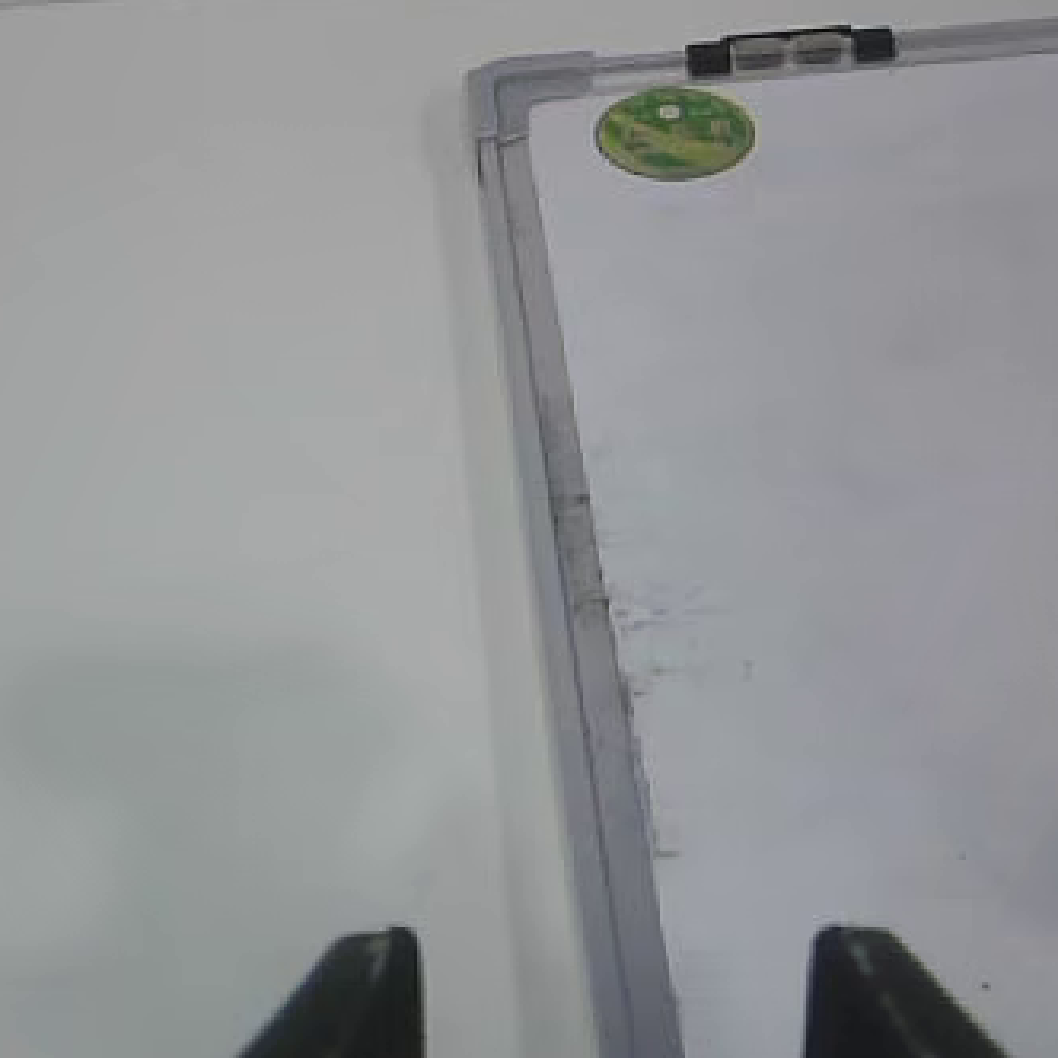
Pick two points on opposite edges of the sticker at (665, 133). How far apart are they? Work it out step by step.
Actual size ≈ 5.4 cm
Opposite edges: (597, 133), (753, 133)
Size in the image = 753 - 597 = 156 px
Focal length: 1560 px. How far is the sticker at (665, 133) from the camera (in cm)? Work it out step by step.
Depth = focal length · actual size / size in the image = 1560 · 5.4 / 156 = 54.0 cm
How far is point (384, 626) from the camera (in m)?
0.41
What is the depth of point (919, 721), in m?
0.38
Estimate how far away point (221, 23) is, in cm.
60.5
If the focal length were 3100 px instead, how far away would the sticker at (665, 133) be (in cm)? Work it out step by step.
Depth = focal length · actual size / size in the image = 3100 · 5.4 / 156 = 107.3 cm
